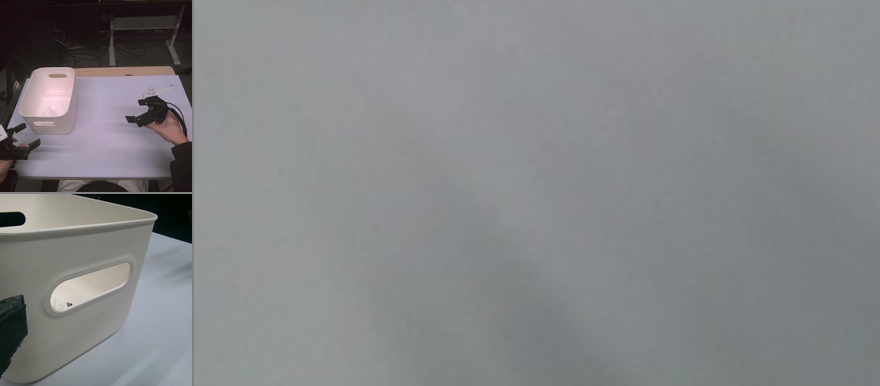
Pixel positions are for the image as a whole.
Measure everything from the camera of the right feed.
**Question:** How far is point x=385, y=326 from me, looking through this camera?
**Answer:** It's roughly 8.5 inches from the lens.

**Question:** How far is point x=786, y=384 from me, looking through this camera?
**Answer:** It's roughly 8.0 inches from the lens.

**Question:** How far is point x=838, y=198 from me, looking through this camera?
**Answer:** It's roughly 9.0 inches from the lens.

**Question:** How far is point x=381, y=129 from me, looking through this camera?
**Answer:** It's roughly 9.8 inches from the lens.

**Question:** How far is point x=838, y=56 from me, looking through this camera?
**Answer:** It's roughly 10.0 inches from the lens.

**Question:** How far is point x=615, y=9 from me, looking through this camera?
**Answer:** It's roughly 10.6 inches from the lens.

